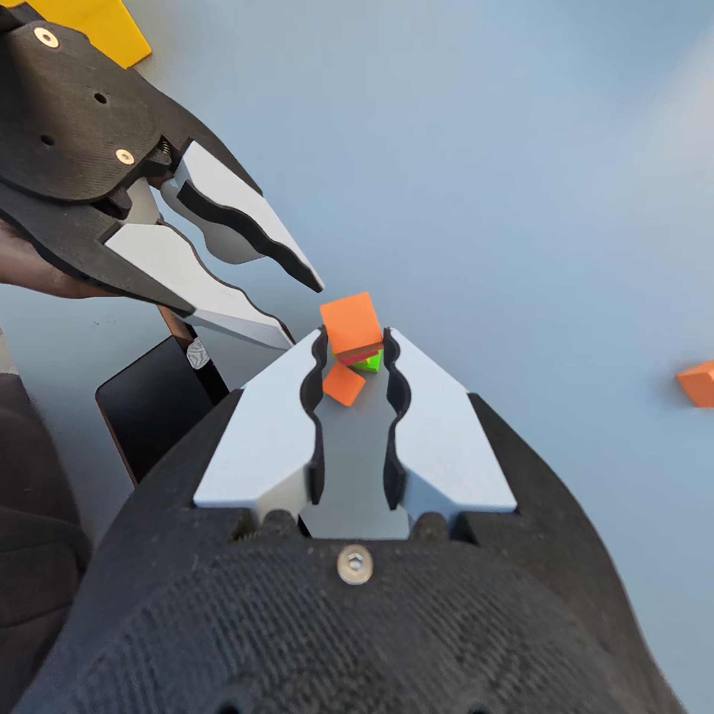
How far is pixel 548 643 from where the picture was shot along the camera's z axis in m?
0.04

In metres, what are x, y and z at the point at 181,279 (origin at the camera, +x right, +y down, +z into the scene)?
(-0.080, -0.036, 0.137)

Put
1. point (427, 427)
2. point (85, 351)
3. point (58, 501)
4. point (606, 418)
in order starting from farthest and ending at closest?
point (85, 351) > point (58, 501) > point (606, 418) > point (427, 427)

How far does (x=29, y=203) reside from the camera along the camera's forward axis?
10.5 centimetres

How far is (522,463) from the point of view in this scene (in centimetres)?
7.1

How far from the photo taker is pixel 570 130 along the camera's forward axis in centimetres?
26.8

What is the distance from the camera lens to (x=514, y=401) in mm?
236

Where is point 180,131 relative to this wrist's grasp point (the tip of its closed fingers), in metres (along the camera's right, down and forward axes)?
(-0.085, -0.094, -0.009)

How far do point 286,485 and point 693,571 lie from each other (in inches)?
11.79

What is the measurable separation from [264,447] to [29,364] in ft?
1.27

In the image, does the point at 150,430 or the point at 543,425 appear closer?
the point at 543,425

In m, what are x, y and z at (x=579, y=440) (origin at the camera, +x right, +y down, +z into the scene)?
(0.167, 0.063, 0.225)

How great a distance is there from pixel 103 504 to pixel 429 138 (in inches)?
17.79

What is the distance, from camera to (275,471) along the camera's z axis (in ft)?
0.23

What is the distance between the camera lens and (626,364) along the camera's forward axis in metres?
0.23

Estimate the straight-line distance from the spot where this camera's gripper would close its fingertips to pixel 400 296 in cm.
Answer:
12.4

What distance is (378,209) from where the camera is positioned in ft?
0.92

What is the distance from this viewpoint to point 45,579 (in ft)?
0.72

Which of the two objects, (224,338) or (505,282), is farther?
(224,338)

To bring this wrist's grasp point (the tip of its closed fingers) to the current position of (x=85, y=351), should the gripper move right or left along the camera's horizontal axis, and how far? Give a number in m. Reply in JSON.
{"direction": "left", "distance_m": 0.271}

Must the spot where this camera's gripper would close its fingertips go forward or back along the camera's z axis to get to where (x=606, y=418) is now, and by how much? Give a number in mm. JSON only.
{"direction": "forward", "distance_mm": 72}

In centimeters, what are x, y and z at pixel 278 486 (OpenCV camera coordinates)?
(-1.7, 2.9, 6.6)

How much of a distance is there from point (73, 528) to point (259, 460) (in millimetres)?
302

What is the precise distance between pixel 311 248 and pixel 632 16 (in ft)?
1.20

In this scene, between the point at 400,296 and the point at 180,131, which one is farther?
the point at 400,296

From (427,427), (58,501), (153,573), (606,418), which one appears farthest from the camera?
(58,501)

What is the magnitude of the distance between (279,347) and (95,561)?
13.3 cm
